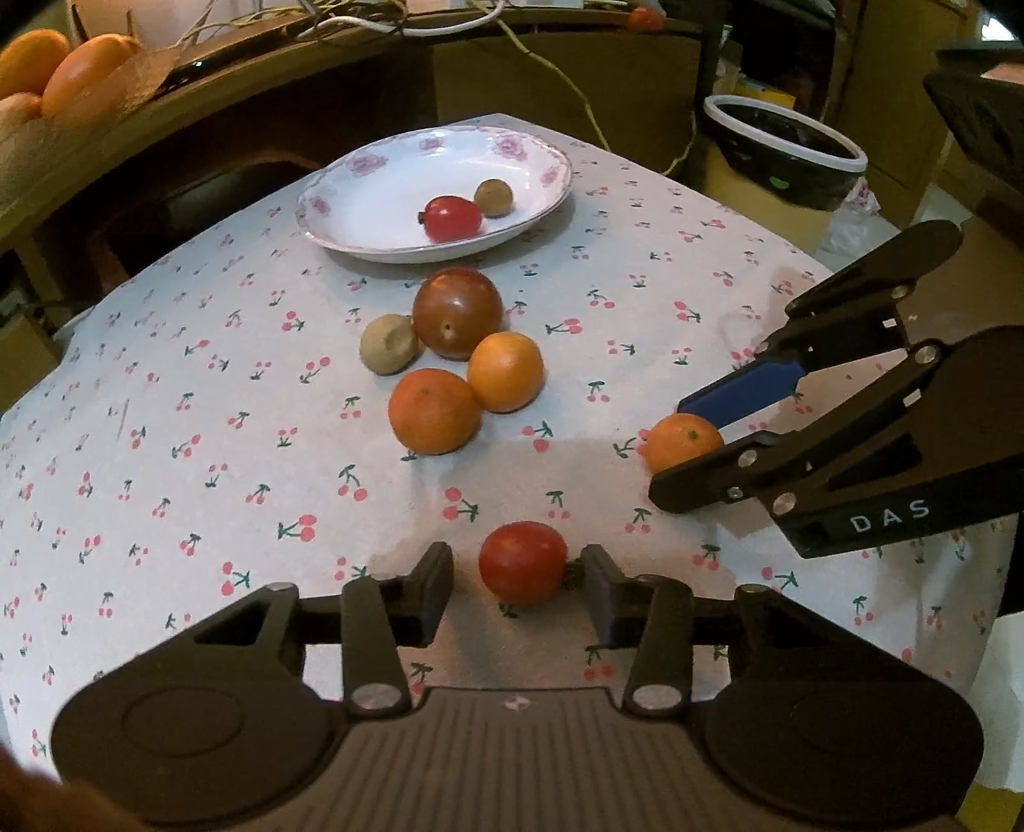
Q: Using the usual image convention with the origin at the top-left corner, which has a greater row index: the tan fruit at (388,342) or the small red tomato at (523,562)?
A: The small red tomato.
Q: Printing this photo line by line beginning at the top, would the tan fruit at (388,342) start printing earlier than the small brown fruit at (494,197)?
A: No.
